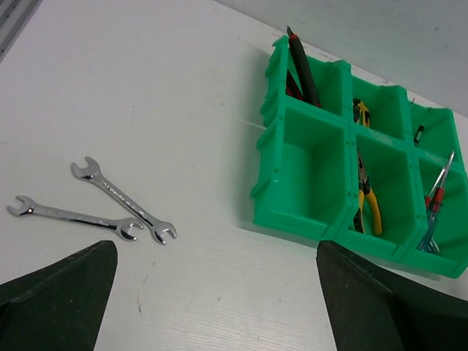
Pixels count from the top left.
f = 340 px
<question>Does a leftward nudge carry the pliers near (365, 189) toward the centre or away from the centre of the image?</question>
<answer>toward the centre</answer>
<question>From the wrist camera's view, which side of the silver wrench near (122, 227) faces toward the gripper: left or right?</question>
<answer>right</answer>
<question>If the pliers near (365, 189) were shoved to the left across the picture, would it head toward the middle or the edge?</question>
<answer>the middle</answer>
